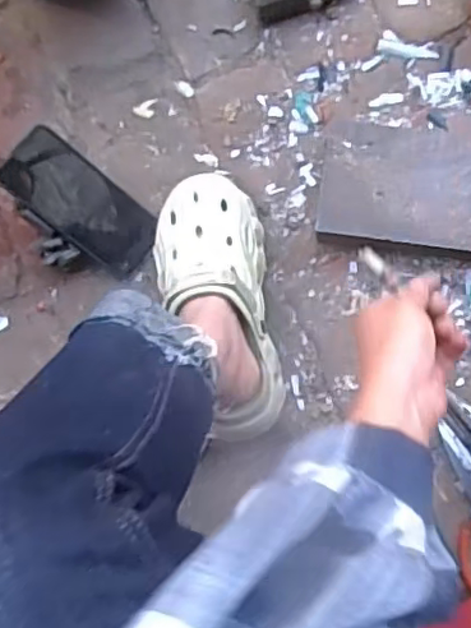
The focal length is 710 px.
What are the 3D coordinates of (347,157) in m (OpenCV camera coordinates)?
(0.116, -0.158, 0.711)

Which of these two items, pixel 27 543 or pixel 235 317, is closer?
pixel 27 543

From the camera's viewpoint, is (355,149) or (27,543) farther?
(355,149)

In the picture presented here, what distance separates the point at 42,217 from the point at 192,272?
0.170 meters

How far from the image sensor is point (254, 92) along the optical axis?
0.788 meters

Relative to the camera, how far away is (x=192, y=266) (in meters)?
0.709

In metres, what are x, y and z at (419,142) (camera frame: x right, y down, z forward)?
(0.187, -0.173, 0.701)

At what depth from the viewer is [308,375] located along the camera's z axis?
2.511 ft

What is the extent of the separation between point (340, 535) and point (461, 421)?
426 mm

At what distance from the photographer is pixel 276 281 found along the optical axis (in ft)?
2.535

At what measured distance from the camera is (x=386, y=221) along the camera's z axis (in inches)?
27.46

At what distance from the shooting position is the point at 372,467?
376 mm

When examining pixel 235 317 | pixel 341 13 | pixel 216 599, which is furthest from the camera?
pixel 341 13

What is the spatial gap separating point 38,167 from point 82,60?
0.529ft

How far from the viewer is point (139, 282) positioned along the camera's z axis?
794 mm

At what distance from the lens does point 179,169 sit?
31.16 inches

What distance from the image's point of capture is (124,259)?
0.785 metres

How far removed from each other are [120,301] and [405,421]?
0.259m

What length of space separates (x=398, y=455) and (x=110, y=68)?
1.967ft

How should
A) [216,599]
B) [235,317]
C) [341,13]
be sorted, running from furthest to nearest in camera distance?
[341,13] > [235,317] > [216,599]

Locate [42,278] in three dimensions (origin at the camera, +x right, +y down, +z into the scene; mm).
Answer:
(-203, -38, 817)

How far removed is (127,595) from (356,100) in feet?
1.985
